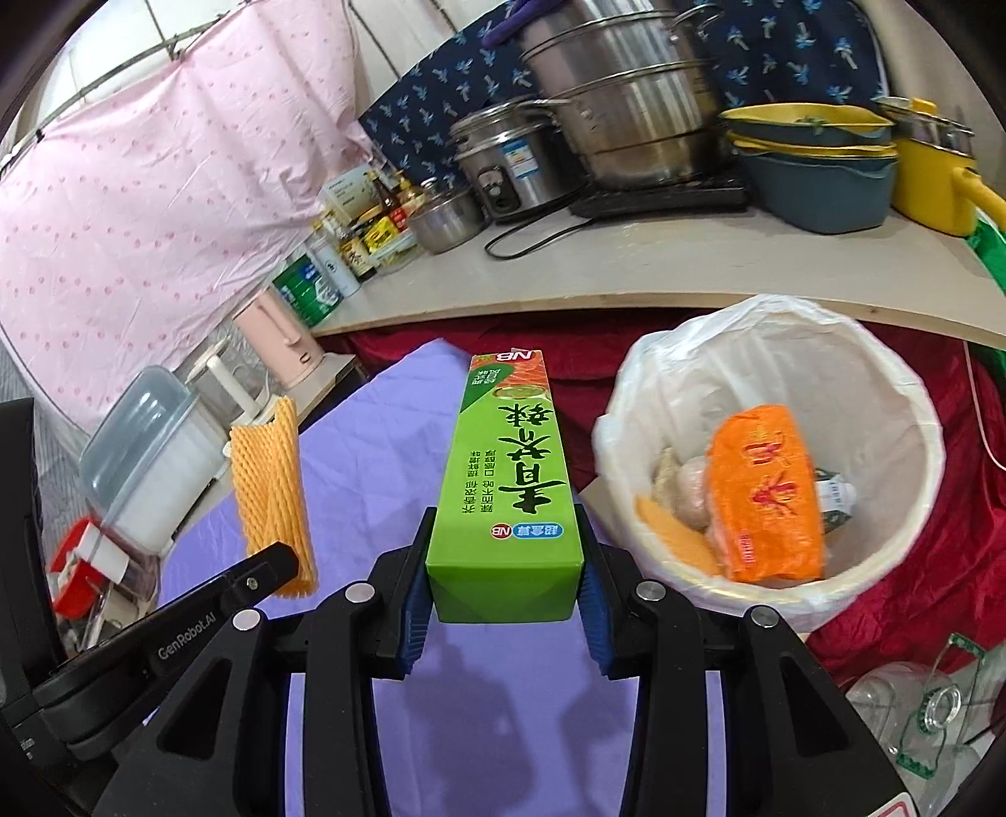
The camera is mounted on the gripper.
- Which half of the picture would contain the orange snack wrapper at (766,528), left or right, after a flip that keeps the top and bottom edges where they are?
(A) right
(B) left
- B
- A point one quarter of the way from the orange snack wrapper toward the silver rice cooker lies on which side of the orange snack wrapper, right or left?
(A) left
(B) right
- A
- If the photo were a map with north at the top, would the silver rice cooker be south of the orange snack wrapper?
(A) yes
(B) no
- B
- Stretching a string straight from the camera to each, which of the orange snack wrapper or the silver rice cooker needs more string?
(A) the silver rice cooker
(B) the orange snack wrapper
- A
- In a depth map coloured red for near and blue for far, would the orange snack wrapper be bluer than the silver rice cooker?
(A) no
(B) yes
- A
